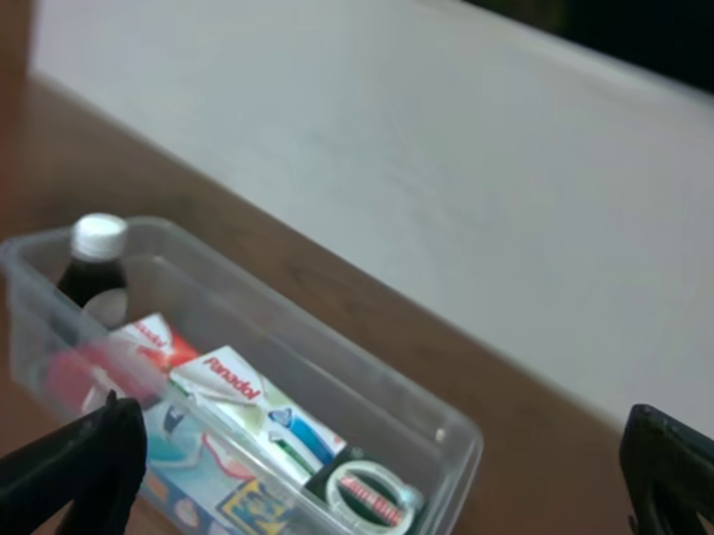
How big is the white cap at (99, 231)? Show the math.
True span ≈ 3.3 cm
Endpoints: (99, 214), (99, 260)
Span in the image = 260 - 214 = 46 px
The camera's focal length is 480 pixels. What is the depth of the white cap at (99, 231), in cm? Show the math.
Distance = focal length * true span / span in the image = 480 * 3.3 / 46 = 34.4 cm
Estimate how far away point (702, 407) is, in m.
0.548
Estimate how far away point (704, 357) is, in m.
0.536
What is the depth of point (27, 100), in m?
0.836
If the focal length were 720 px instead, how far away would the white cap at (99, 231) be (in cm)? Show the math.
Distance = focal length * true span / span in the image = 720 * 3.3 / 46 = 51.7 cm
